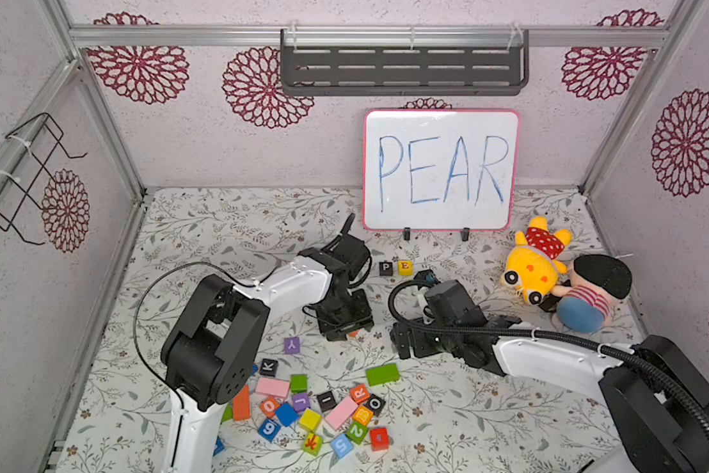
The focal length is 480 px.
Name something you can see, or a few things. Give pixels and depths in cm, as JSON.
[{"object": "pink flat block", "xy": [276, 386], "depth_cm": 89.4}, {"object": "green 2 letter block", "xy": [356, 432], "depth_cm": 83.9}, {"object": "green rectangular block", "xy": [384, 374], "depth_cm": 92.2}, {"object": "pink framed whiteboard", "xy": [425, 169], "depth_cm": 108.6}, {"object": "red cube block", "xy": [380, 439], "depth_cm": 82.1}, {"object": "black O letter block", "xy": [375, 402], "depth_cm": 87.2}]
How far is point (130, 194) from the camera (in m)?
1.25
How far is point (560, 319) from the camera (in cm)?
98.7
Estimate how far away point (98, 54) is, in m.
0.99
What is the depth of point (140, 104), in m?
1.08
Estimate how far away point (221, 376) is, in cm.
53.2
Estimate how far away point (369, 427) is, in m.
0.85
